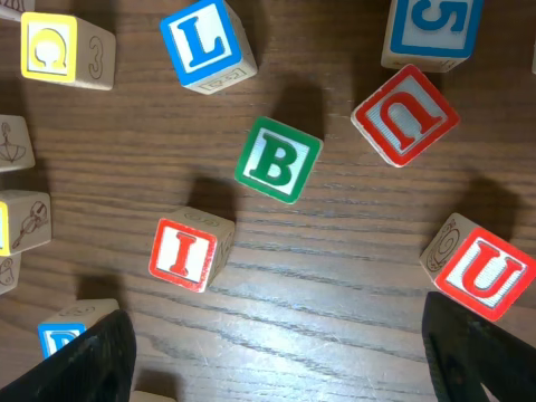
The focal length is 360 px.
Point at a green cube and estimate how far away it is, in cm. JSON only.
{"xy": [281, 150], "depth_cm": 15.3}
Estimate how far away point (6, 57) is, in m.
0.20
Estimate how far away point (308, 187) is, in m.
0.18
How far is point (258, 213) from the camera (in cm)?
19.1
